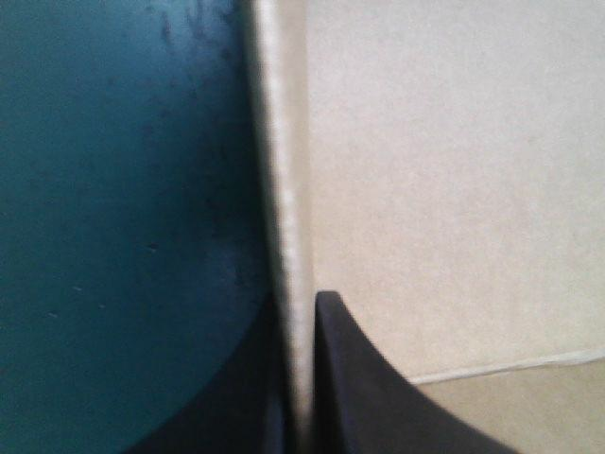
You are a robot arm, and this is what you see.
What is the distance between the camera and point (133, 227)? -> about 16.8 cm
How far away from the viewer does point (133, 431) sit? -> about 19.2 cm
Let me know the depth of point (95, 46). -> about 15.0 cm
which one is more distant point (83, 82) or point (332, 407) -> point (83, 82)
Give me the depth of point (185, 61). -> about 15.5 cm
